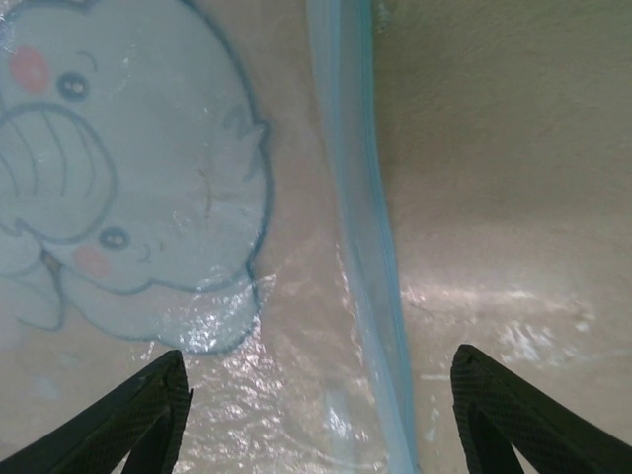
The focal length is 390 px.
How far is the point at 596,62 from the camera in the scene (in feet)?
0.330

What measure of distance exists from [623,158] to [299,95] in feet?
0.312

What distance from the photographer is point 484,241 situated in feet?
0.409

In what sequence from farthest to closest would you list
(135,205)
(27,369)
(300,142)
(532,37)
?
(27,369), (135,205), (300,142), (532,37)

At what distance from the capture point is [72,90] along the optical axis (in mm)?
135

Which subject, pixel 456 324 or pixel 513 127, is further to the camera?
pixel 456 324

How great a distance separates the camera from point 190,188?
0.460ft

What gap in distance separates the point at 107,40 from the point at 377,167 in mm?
99

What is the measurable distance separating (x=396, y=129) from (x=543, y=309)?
7.9cm

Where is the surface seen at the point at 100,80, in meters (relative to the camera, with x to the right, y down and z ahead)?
(-0.073, -0.053, 0.132)

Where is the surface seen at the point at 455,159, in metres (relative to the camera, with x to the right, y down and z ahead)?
(0.044, -0.023, 0.117)

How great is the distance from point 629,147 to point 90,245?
0.192m

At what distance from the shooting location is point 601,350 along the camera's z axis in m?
0.130

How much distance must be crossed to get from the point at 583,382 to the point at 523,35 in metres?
0.119

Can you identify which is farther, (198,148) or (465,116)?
(198,148)

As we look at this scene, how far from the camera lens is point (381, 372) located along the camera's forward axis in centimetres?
15.3

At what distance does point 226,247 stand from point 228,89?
0.057m

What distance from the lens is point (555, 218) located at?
117 millimetres

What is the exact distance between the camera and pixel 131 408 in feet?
0.224

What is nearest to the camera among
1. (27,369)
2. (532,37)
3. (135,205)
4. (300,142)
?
(532,37)

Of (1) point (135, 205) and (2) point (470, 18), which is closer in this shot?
(2) point (470, 18)

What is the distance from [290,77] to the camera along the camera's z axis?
11.8 cm

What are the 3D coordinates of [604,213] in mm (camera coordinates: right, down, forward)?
(88, -6, 114)
